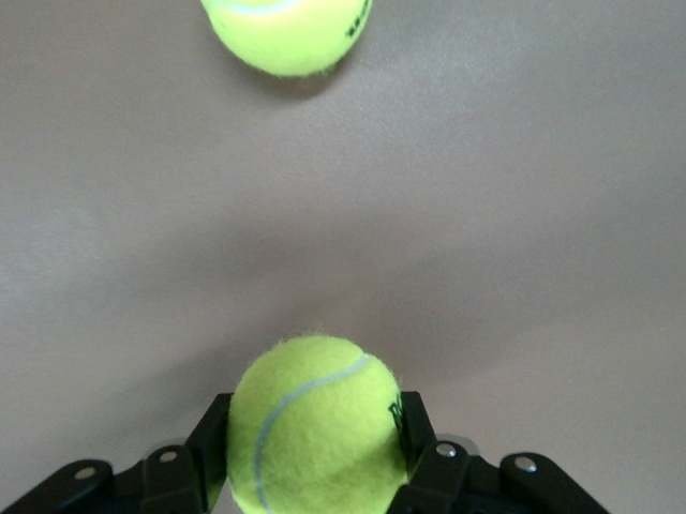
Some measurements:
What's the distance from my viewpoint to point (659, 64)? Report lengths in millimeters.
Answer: 192
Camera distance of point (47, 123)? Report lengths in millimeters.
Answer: 199
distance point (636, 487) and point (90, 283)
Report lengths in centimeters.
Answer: 32.6
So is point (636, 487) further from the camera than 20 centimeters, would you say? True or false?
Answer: true
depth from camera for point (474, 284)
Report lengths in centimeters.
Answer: 21.4
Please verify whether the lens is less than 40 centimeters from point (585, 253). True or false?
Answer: true
